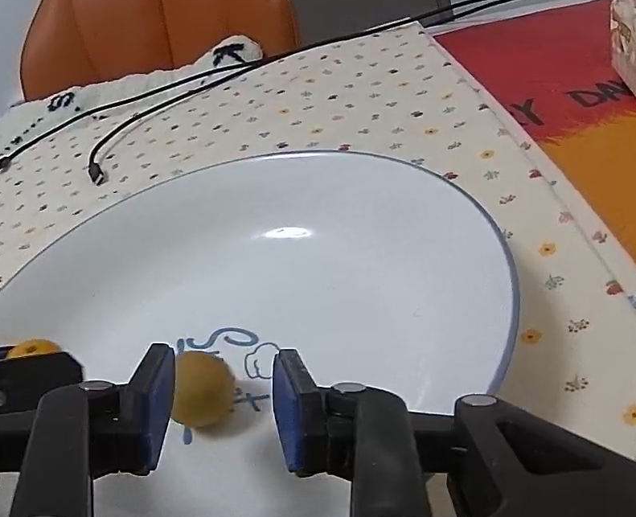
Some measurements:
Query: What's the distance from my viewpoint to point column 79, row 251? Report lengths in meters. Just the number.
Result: 0.260
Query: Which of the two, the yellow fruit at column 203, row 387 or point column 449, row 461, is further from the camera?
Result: yellow fruit at column 203, row 387
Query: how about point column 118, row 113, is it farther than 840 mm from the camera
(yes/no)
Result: No
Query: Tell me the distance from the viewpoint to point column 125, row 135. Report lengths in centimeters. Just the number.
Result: 47.3
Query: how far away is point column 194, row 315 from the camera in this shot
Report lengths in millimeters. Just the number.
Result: 248
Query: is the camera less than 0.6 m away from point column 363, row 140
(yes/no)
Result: Yes
